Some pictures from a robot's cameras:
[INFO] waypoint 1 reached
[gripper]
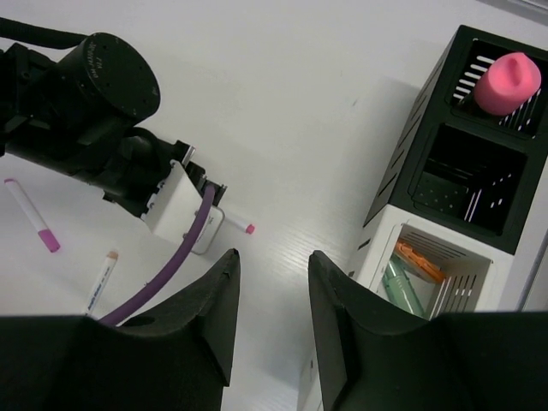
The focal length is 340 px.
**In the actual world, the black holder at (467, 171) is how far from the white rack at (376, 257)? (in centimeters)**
approximately 16.1 cm

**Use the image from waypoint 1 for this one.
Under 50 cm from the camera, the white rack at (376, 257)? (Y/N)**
Y

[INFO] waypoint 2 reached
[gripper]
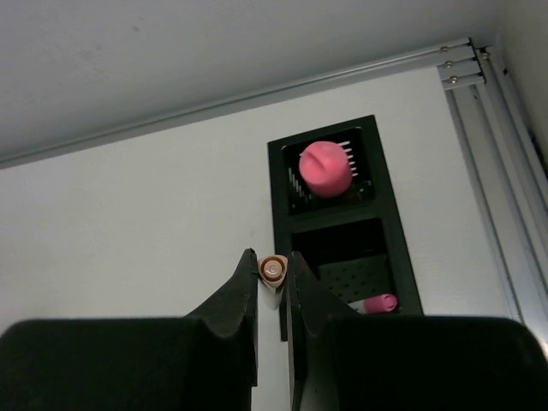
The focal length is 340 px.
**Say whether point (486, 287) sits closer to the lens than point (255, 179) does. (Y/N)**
Y

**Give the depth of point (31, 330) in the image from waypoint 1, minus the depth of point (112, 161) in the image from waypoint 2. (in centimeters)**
-56.2 cm

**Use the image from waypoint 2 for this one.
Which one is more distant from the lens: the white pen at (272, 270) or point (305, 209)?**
point (305, 209)

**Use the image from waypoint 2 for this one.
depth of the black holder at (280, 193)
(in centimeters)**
approximately 30.8 cm

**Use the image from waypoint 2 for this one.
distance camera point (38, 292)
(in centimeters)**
approximately 52.5 cm

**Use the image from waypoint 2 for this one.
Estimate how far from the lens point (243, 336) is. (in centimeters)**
approximately 6.9 cm

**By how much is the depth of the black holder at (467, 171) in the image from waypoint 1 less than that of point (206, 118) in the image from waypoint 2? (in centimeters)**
23.6 cm

